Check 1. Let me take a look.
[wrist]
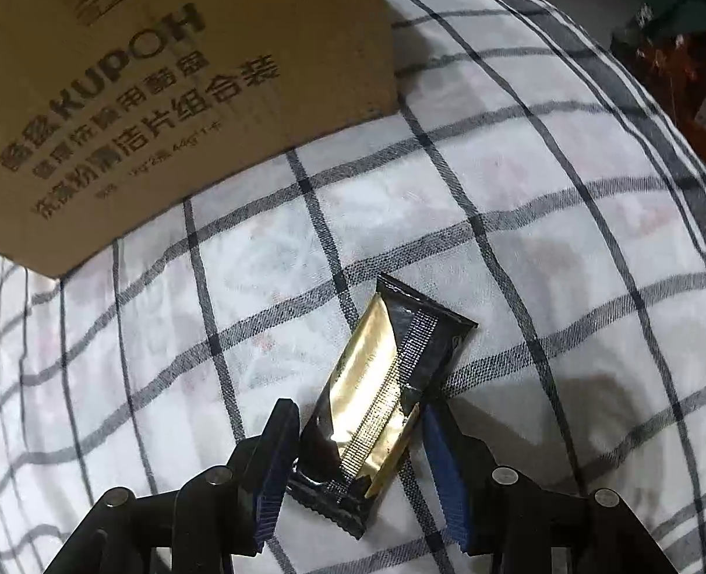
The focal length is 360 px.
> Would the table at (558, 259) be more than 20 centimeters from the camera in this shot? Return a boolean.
false
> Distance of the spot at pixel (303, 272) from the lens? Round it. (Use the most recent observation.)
The spot at pixel (303, 272) sits about 15 centimeters away.
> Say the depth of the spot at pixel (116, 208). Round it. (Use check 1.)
Approximately 15 centimeters.
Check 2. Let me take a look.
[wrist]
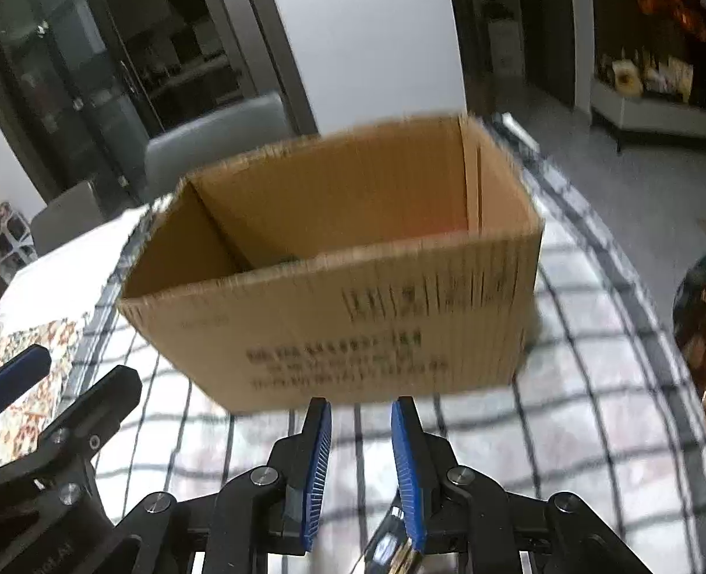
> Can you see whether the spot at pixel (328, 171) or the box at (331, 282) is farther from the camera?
The spot at pixel (328, 171) lies farther out.
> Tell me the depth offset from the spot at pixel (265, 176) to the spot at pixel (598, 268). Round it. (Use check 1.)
Just about -4 centimeters.
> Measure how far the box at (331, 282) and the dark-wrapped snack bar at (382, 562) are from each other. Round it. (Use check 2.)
About 18 centimeters, straight-line.
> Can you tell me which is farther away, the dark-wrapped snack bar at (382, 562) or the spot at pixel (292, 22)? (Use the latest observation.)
The spot at pixel (292, 22) sits farther back.
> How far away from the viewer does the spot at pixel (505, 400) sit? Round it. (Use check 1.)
12 centimeters, roughly.
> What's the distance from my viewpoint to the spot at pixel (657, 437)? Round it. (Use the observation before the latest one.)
Estimated at 10 centimeters.
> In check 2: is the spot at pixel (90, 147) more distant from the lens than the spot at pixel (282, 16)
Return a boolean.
true
